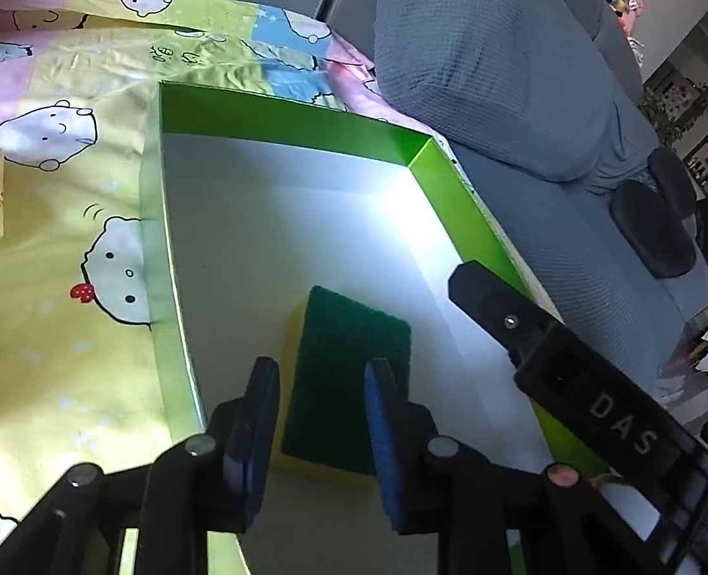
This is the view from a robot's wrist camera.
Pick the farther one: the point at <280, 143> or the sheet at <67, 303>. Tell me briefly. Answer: The point at <280, 143>.
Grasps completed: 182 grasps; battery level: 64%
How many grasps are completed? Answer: 182 grasps
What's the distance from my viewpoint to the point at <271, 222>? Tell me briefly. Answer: That's 24.3 cm.
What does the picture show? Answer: A black gripper is reaching over a green and yellow sponge in an open box with green sides and a white inside, beside a grey-blue couch.
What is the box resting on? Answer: It is resting on a colourful cloth printed with white cartoon characters.
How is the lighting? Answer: Uneven, with a bright patch inside the box
